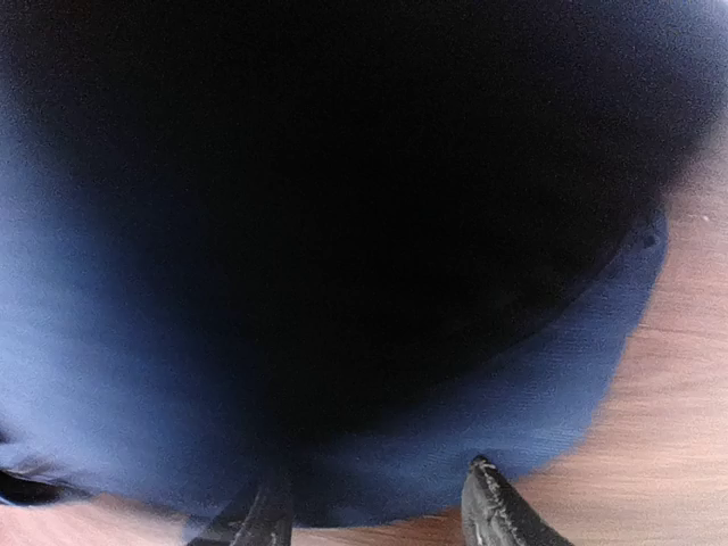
Which one's nearer, point <372, 531> or point <506, 490>?

point <506, 490>

Tell me how far it is between point <542, 445> and point <506, 490>.

6.3 centimetres

Distance from camera to point <640, 367>: does it exceed 27 centimetres? Answer yes or no.

no

How far does point <279, 497> sit from point <640, 367>?

16.4 centimetres

the depth at point <493, 522>?

6.6 centimetres

Depth-wise, how much farther is point <542, 445> than point <279, 497>?

4.1 centimetres

